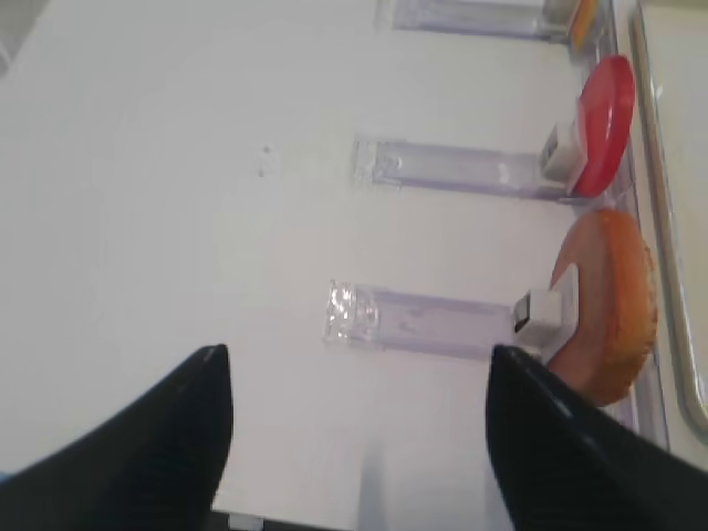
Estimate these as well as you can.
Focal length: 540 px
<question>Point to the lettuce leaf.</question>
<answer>I don't see the lettuce leaf anywhere in the frame.</answer>
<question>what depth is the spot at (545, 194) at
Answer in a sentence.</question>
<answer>Its depth is about 0.360 metres.</answer>
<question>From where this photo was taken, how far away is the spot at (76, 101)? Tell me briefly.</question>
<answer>Somewhere near 0.410 metres.</answer>
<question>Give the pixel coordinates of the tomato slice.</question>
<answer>(607, 126)</answer>
